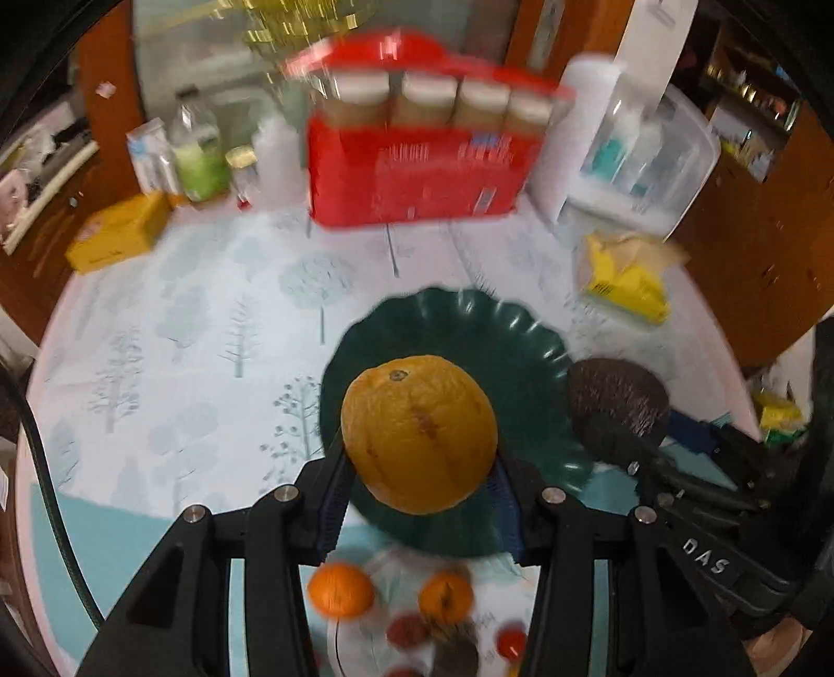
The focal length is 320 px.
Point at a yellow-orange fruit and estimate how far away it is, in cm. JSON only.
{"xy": [420, 433], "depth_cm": 7.7}
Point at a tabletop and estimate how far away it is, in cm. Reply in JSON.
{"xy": [183, 323], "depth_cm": 27.1}
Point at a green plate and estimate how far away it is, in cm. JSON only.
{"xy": [522, 334], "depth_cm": 29.8}
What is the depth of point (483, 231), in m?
0.402
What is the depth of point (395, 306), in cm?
28.4
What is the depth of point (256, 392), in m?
0.250
